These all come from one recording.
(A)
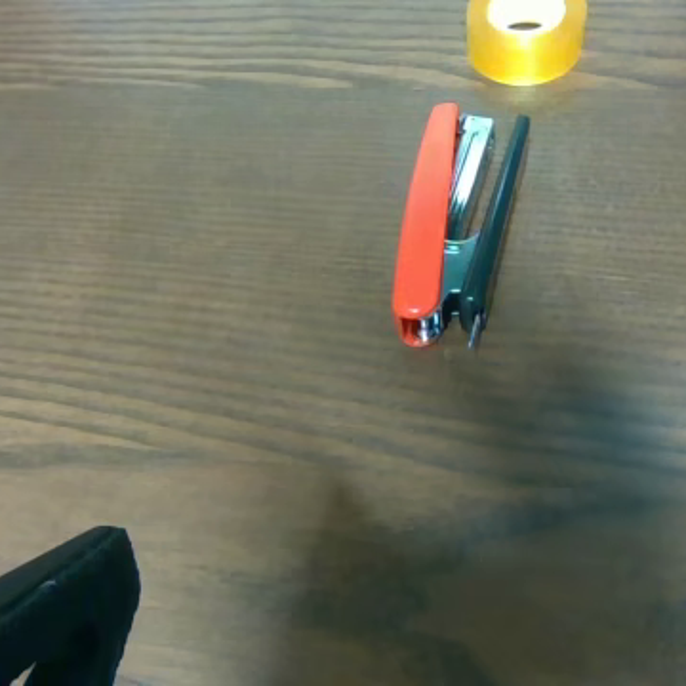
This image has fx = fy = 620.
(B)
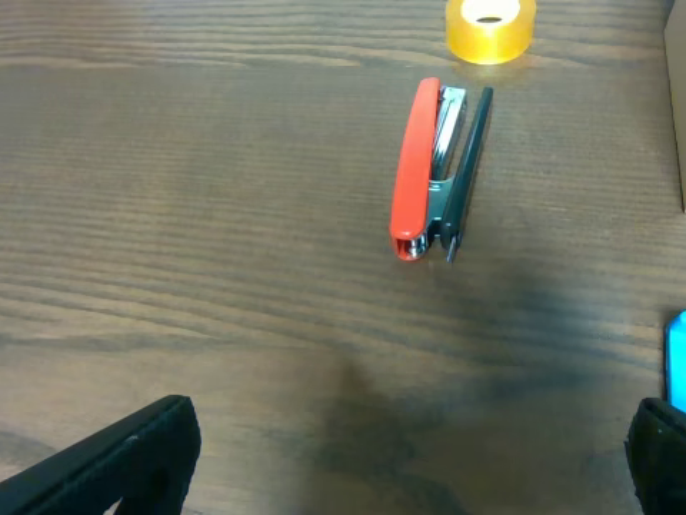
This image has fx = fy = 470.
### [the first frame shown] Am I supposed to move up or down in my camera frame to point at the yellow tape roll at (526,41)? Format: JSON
{"value": "up"}

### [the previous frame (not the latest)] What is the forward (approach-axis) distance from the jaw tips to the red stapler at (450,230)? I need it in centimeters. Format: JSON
{"value_cm": 13.8}

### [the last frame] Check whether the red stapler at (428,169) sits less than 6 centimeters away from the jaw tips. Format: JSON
{"value": false}

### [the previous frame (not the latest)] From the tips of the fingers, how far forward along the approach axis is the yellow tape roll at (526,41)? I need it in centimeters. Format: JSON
{"value_cm": 21.7}

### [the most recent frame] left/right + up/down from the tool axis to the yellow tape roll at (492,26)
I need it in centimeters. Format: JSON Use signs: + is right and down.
{"right_cm": 4.6, "down_cm": -7.5}

